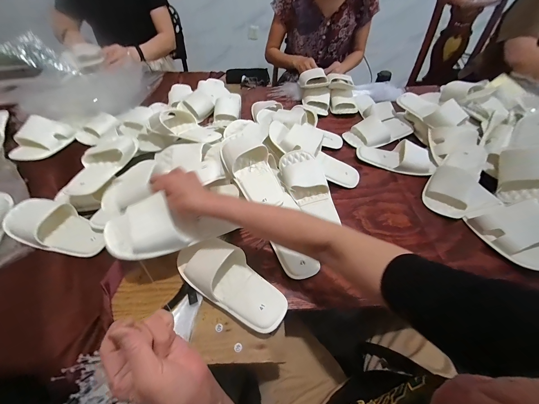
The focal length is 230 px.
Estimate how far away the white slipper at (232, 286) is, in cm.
42.5
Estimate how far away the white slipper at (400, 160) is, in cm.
66.6
